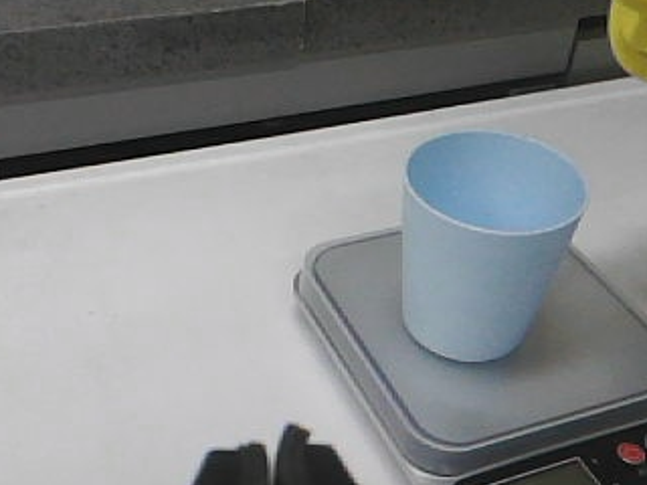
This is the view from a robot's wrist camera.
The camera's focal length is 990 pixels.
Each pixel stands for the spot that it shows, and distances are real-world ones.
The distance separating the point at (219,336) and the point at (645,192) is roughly 29.7 cm.
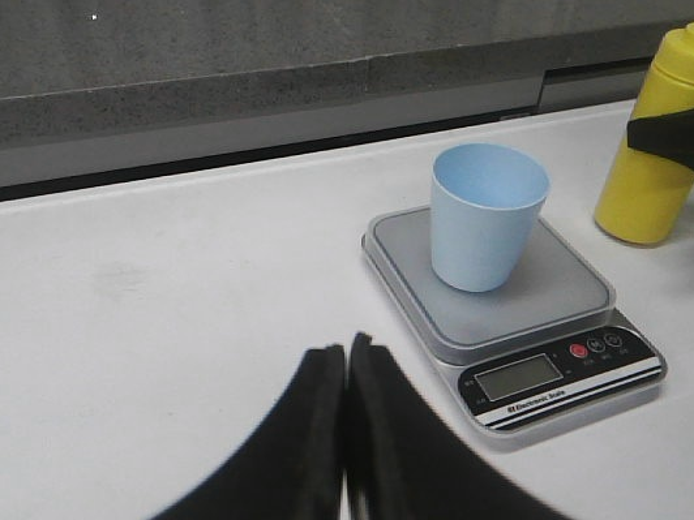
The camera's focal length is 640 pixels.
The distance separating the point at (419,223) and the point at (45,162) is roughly 33.0 cm.
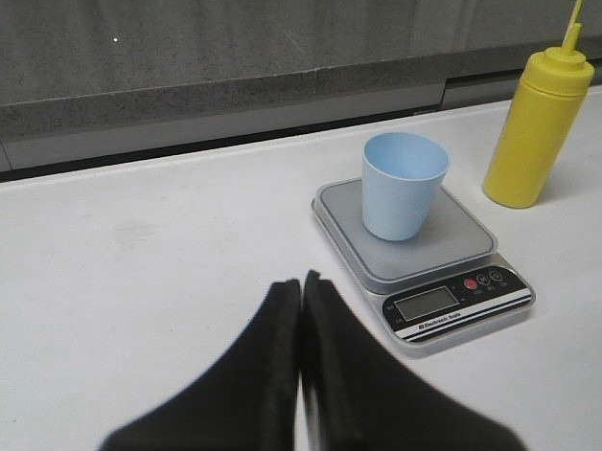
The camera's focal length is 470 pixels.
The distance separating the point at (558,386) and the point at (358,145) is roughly 37.0 cm.
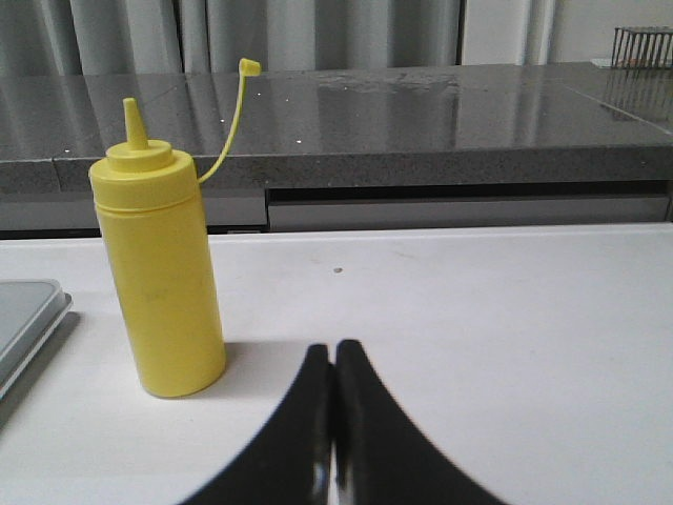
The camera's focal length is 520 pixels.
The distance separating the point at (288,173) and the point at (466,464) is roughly 35.2 cm.
